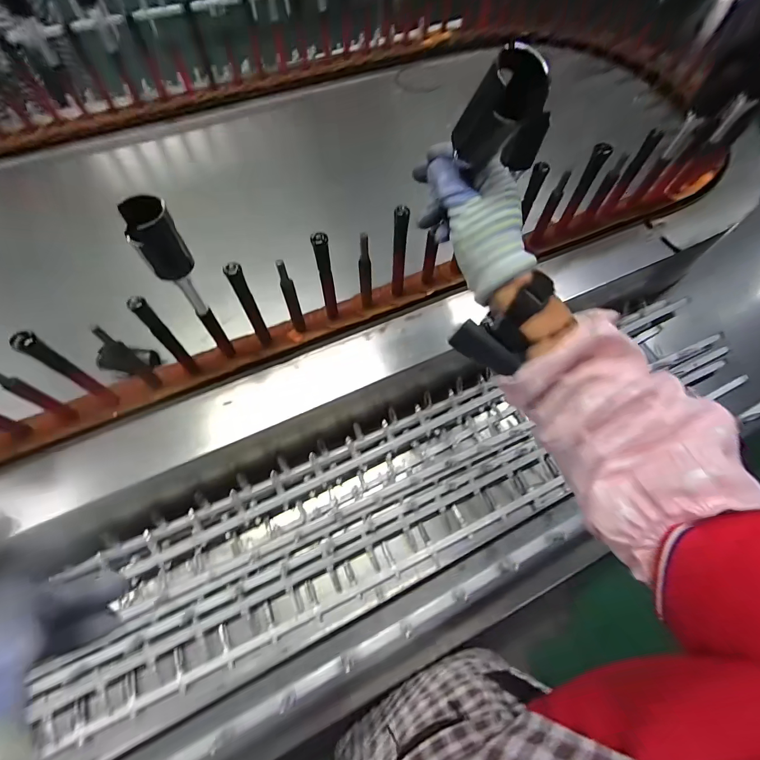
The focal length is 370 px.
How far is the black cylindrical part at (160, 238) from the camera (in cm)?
34.3
